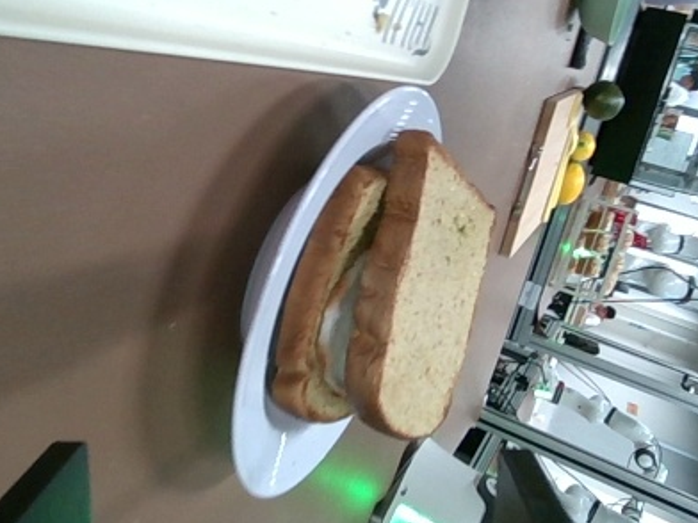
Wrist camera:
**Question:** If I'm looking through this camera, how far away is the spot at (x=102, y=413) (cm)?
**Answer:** Roughly 25.1 centimeters from the viewpoint.

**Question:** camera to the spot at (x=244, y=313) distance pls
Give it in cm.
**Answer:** Roughly 31.4 centimeters from the viewpoint.

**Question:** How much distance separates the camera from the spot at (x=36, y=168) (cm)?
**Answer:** Maybe 18.4 centimeters.

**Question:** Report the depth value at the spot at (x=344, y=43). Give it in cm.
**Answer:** Its depth is about 32.5 centimeters.

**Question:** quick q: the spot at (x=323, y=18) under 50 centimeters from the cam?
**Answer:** Yes

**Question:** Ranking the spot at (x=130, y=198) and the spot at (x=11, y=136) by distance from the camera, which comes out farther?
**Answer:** The more distant is the spot at (x=130, y=198).

